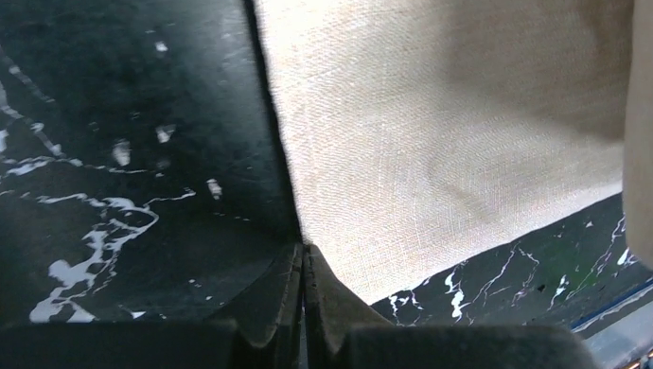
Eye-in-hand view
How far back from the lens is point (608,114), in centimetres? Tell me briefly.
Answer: Somewhere near 18.5 cm.
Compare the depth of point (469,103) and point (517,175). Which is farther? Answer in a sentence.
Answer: Point (517,175), it's more distant.
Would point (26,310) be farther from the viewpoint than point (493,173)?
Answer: No
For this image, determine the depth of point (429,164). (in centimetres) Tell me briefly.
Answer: 15.5 cm or so.
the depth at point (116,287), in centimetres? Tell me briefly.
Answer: Somewhere near 12.8 cm.
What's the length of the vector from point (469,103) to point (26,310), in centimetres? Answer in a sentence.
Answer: My estimate is 15.9 cm.
